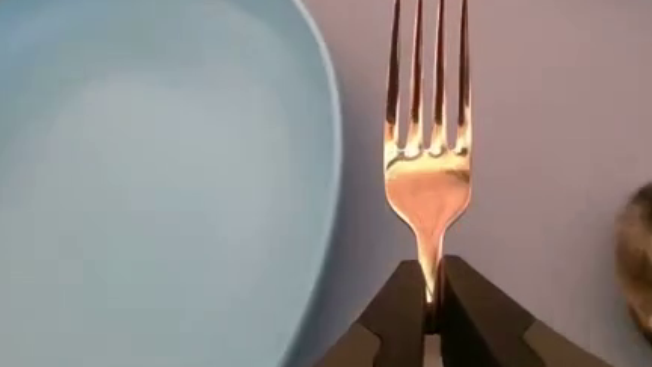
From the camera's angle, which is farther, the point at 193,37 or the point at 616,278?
the point at 193,37

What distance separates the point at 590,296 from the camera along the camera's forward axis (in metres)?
0.131

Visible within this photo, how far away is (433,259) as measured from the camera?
102 millimetres

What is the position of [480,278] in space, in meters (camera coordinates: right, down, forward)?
(0.030, 0.018, 0.091)

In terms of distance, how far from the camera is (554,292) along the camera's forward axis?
0.445 feet

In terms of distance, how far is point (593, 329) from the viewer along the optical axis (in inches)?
5.03

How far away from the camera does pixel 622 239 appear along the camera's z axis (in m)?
0.129

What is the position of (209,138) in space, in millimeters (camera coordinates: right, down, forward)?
(-46, -18, 203)

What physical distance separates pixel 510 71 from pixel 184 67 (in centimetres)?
13.9

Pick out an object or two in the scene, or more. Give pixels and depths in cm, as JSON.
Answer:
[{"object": "fork", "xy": [429, 162], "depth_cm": 11.4}]

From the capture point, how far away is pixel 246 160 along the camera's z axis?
0.620ft

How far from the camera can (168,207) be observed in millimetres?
197

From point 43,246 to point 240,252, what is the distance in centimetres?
9.5

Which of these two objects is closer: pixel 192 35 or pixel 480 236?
pixel 480 236

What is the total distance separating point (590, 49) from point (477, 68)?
3.9 cm

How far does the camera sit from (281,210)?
0.173 m

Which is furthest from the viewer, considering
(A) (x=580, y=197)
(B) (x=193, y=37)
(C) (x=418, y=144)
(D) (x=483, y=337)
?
(B) (x=193, y=37)

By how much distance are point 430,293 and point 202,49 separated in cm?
17.0
